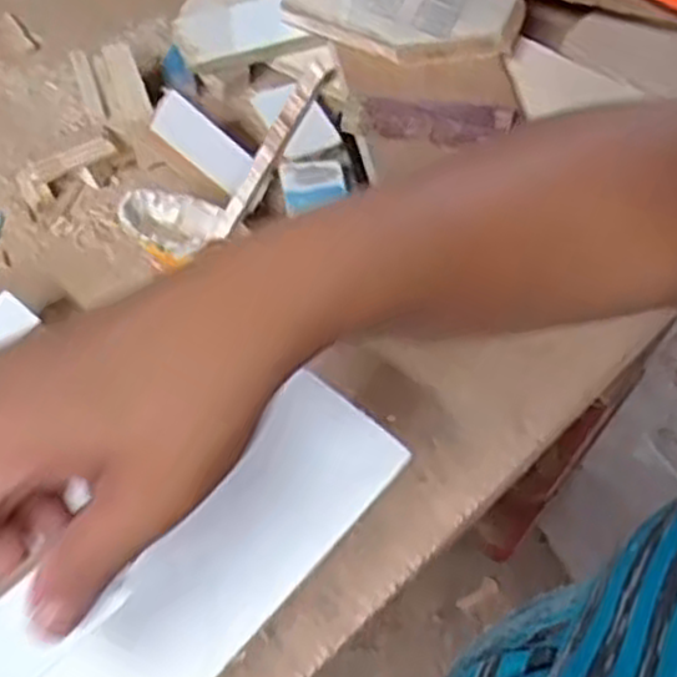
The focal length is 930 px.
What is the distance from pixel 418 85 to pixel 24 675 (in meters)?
0.43

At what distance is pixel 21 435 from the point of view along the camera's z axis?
0.24 meters

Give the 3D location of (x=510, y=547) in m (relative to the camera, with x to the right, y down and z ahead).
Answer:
(0.237, 0.288, 1.280)

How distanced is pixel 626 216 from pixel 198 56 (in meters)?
0.36

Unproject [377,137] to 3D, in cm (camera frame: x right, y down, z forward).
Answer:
(2.3, -12.0, 55.8)

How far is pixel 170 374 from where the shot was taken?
249 mm

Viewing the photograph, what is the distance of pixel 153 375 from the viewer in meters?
0.25

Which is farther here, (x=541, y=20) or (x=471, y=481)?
(x=541, y=20)

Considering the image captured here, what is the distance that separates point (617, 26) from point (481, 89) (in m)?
0.12

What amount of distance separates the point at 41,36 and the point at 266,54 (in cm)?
15.1

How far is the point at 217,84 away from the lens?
60.2 cm

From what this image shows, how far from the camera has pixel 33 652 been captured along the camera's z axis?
0.903ft

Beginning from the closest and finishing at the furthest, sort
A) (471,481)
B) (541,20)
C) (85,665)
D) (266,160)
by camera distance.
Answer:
(85,665) < (266,160) < (471,481) < (541,20)

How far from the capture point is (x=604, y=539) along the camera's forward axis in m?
1.34

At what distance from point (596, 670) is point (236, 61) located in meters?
0.44

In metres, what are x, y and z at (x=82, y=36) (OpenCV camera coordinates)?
(-0.170, -0.201, 0.622)

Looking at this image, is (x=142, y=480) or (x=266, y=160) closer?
(x=142, y=480)

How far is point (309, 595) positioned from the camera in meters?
0.46

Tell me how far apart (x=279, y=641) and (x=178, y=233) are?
0.23 meters

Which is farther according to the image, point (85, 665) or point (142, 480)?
point (85, 665)

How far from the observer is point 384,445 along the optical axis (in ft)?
1.40

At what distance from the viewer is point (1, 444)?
24.8 centimetres

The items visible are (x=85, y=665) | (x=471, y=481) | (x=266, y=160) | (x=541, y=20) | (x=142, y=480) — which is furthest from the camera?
(x=541, y=20)
